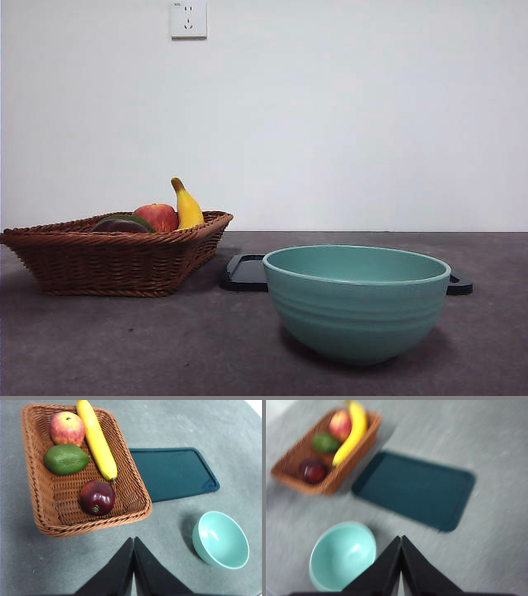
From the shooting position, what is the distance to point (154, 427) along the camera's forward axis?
587mm

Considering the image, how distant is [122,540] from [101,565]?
0.062 meters

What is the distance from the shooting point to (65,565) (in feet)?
1.000

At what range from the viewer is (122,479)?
0.397 meters

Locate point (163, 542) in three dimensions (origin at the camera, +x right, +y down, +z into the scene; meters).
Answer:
(0.061, 0.091, 0.388)

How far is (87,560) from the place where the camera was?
1.047 ft

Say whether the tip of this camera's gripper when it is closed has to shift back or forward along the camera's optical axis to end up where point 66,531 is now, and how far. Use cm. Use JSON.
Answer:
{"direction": "forward", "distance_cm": 14.9}

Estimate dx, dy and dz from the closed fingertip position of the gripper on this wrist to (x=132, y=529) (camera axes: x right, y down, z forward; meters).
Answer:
(-0.004, 0.035, 0.255)

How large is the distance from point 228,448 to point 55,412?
1.894ft

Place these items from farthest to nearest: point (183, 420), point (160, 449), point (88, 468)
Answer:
point (183, 420) > point (160, 449) > point (88, 468)

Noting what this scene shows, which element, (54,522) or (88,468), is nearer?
(54,522)

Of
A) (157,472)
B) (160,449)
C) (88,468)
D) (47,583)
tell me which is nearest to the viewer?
(47,583)

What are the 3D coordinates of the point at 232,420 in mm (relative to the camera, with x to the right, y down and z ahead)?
(424, -335, 806)

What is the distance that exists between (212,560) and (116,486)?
0.240m

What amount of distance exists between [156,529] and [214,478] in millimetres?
270

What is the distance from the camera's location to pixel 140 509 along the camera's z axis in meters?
0.339

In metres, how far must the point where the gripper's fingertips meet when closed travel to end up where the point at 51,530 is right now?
0.187

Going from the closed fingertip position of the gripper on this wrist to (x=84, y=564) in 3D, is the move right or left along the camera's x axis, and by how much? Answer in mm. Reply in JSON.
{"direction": "left", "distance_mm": 85}

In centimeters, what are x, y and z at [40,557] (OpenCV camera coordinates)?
(-15.0, 9.6, 29.8)

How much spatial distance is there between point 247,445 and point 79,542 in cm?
74.0

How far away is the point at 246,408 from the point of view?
0.951 m

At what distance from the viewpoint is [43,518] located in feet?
0.881

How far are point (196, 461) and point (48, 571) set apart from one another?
1.574ft

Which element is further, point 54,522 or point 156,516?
point 156,516

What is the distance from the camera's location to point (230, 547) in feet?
1.341

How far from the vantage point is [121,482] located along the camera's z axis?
39.8 centimetres

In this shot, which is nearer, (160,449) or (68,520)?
(68,520)
